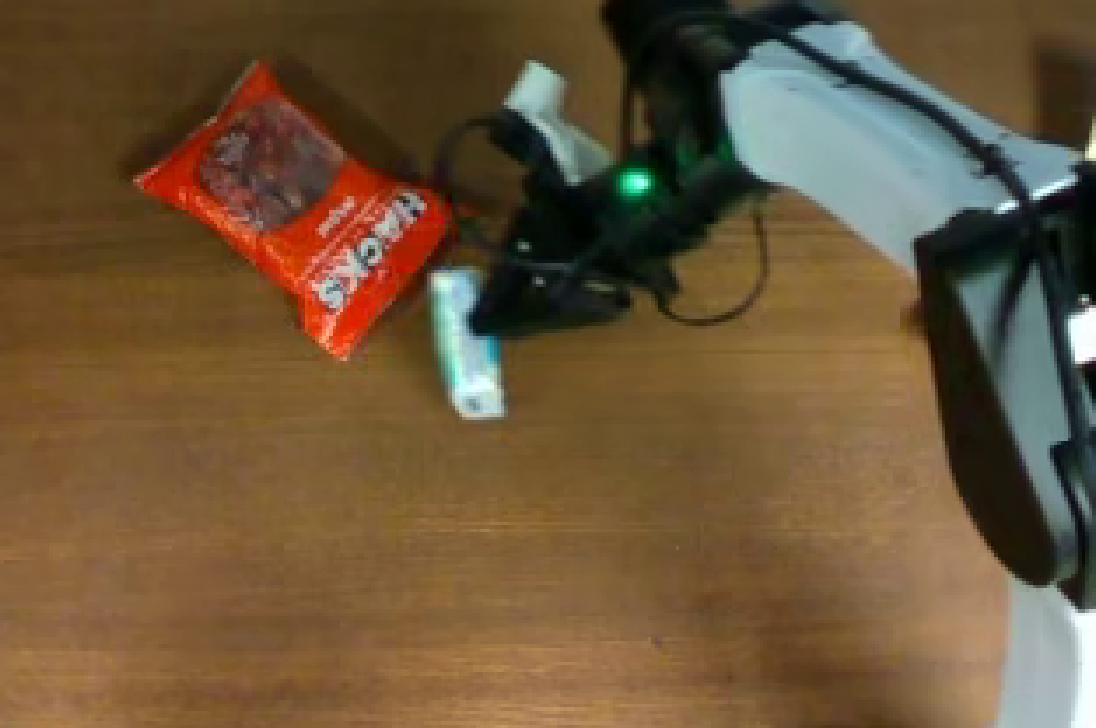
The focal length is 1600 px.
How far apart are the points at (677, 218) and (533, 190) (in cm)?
7.3
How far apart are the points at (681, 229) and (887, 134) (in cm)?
20.9
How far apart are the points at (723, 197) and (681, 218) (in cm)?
2.3
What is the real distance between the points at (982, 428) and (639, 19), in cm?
33.5
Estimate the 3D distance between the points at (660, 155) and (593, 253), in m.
0.06
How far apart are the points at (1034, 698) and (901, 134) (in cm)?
23.0
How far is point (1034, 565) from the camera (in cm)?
52.7
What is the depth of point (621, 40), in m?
0.82
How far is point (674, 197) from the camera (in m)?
0.79
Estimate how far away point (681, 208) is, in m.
0.79
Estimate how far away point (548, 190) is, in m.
0.80
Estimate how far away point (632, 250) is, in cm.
80.1
